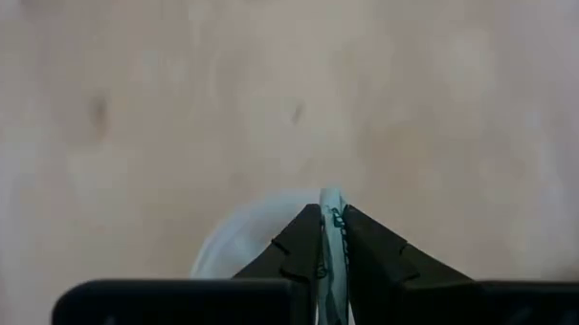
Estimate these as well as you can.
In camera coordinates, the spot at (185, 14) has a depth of 22.7 centimetres.
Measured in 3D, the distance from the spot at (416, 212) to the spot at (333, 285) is 17.1 centimetres.
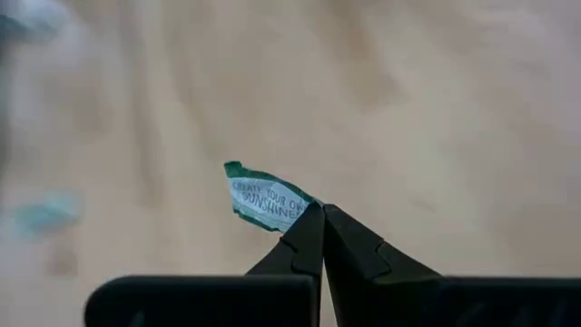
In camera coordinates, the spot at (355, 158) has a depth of 24.1 centimetres.
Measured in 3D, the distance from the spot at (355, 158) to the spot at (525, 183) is 12.2 centimetres.
